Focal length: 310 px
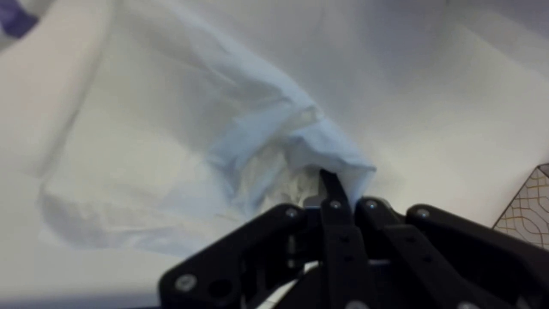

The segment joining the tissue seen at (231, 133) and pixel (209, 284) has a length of 7 cm.
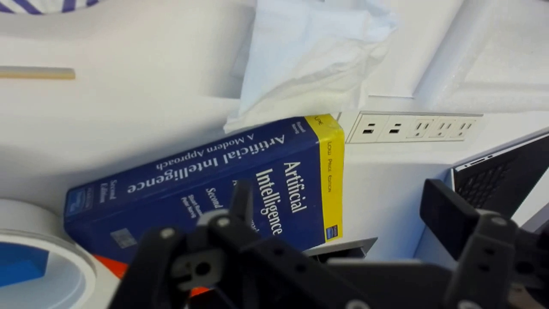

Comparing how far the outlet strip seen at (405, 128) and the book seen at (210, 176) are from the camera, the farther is the outlet strip.
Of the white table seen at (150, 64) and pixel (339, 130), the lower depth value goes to the white table seen at (150, 64).
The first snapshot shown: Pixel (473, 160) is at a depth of 20 cm.
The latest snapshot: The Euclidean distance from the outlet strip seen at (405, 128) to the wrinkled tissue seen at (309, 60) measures 17 cm.
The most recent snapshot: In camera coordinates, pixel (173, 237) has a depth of 10 cm.
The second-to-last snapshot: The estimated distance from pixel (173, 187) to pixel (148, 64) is 6 cm.
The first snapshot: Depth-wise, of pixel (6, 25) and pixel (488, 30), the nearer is pixel (6, 25).
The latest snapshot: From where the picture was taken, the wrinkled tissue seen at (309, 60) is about 27 cm away.
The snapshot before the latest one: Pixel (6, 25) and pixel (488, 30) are 18 cm apart.
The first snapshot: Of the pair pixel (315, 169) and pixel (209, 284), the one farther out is pixel (315, 169).
